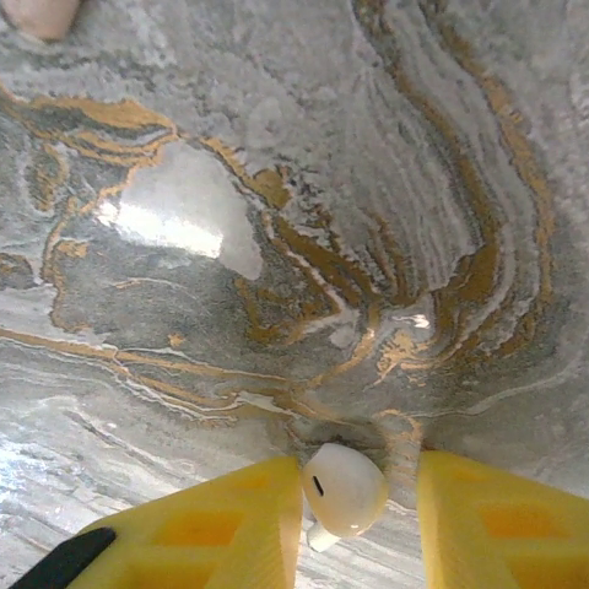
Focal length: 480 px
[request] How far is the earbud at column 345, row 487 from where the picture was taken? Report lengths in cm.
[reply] 8.7
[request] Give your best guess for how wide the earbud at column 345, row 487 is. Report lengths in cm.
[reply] 1.5
